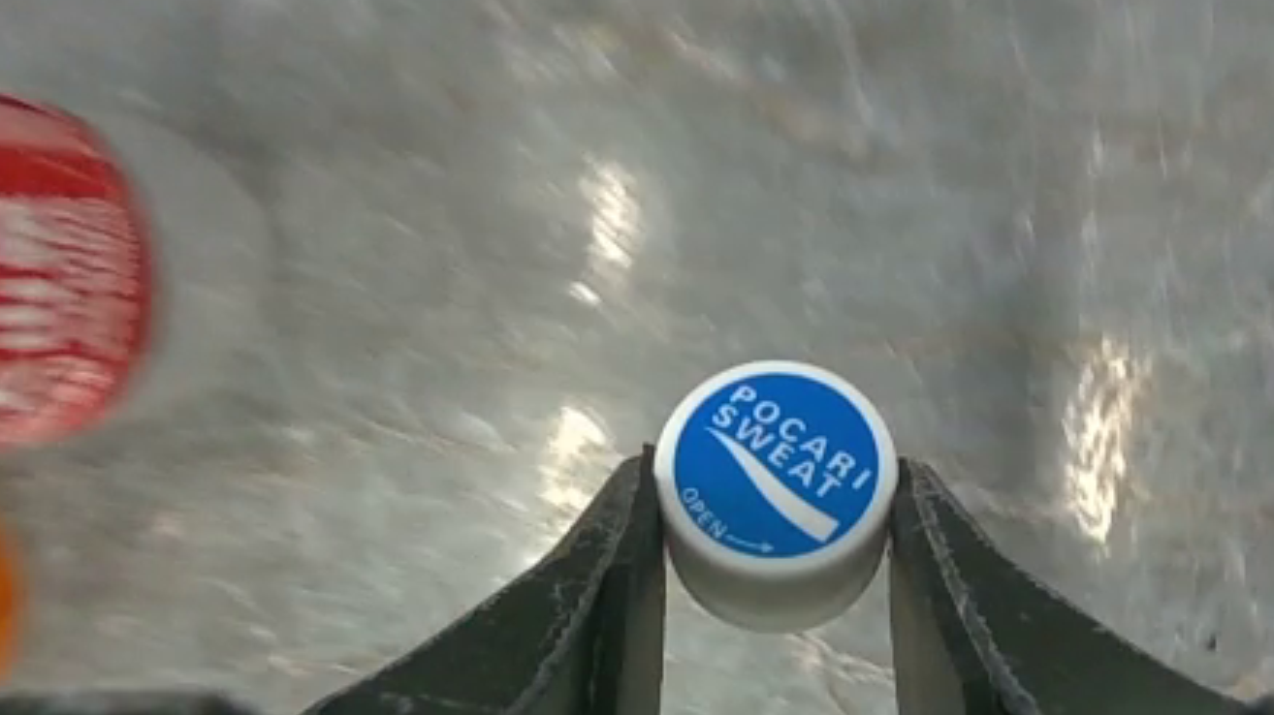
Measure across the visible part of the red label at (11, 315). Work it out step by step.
Actual size ≈ 5.9 cm
Edges: (11, 100), (11, 446)
Apparent size = 446 - 100 = 346 px
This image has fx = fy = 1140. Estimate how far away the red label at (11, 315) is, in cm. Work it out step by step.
Depth = focal length · actual size / apparent size = 1140 · 5.9 / 346 = 19.4 cm
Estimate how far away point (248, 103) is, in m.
0.246
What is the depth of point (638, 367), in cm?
23.6
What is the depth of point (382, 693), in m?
0.078
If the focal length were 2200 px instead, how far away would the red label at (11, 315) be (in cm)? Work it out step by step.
Depth = focal length · actual size / apparent size = 2200 · 5.9 / 346 = 37.5 cm
